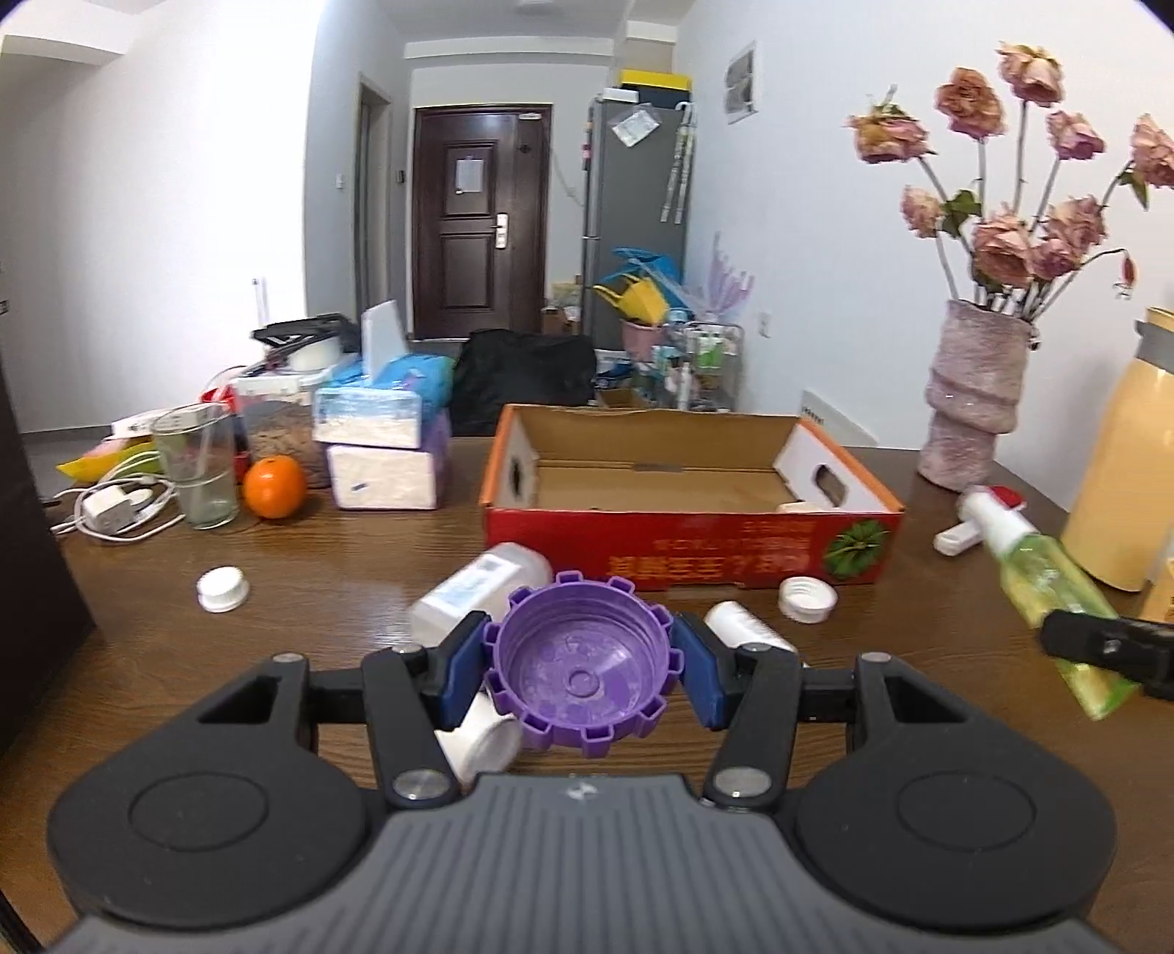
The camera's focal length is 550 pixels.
Is the purple toothed cap seen at [585, 667] too wide to fit in a gripper that opens to 0.02 metres? Return a boolean. -> True
The spot occupied by the purple toothed cap seen at [585, 667] is where the box seen at [706, 521] needs to end up; what move in the camera's left/right, up/down and forward/back directions gets it there? I need it in m. Count left and up and forward as positive. -> [0.087, -0.027, -0.237]
